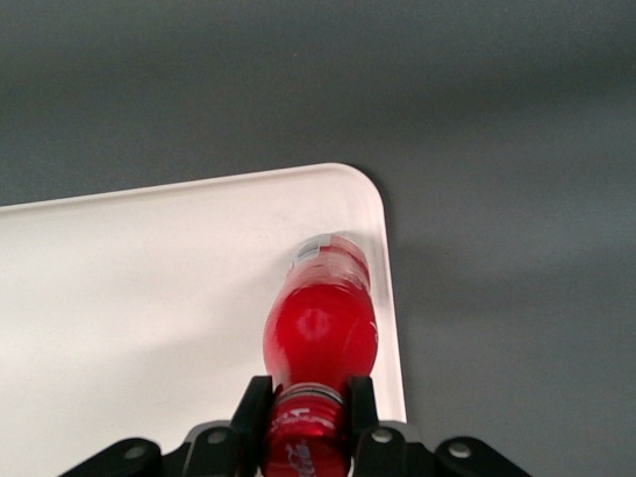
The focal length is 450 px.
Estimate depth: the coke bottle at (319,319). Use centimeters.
The distance from the camera to the coke bottle at (319,319) is 18.1 cm.
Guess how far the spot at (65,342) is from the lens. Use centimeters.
Seen from the camera, the spot at (65,342) lies at a depth of 33.3 cm.
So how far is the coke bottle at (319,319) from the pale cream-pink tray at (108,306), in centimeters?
The vector from the coke bottle at (319,319) to the pale cream-pink tray at (108,306) has a length of 21.1 cm.
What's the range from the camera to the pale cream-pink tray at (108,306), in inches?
The distance from the camera to the pale cream-pink tray at (108,306) is 12.9 in.
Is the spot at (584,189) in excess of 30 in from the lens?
No
